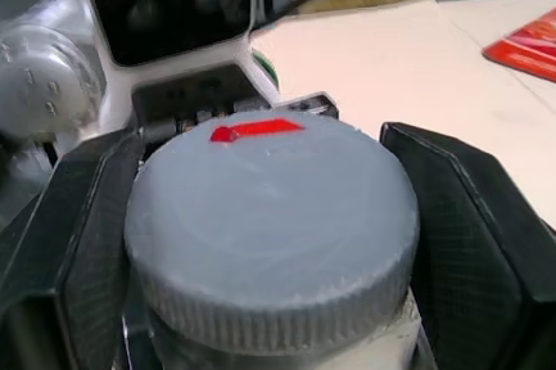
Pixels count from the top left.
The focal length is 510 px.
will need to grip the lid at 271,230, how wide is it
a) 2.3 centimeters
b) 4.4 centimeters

b

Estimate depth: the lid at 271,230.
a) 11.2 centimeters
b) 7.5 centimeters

b

